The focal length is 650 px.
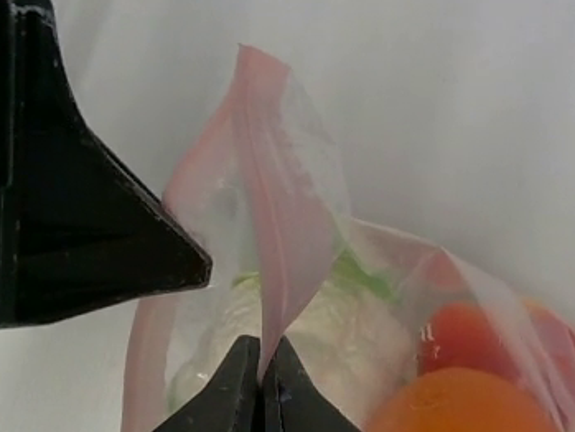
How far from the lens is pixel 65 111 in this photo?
18.6cm

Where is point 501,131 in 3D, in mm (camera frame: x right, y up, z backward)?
(132, 52, -404)

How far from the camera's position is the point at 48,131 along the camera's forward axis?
0.187 m

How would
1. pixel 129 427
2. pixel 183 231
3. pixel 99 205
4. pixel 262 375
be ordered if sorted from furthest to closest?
pixel 129 427 > pixel 183 231 > pixel 99 205 > pixel 262 375

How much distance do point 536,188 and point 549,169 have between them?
15 millimetres

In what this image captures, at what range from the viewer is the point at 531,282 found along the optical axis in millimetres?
389

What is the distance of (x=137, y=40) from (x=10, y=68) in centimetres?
25.0

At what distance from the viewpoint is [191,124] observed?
0.402 meters

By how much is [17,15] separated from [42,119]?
1.17 inches

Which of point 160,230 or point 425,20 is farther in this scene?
point 425,20

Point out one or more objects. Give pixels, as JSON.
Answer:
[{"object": "zip-top bag", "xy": [303, 213]}]

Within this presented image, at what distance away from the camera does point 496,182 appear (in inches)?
15.69

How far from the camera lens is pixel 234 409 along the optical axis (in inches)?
3.88

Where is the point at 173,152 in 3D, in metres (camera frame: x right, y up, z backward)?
(-0.070, 0.038, -0.399)

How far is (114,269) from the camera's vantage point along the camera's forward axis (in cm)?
21.8

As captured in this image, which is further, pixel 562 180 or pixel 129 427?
pixel 562 180

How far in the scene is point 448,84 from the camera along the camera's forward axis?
408 millimetres

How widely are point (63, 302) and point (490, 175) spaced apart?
0.279 meters
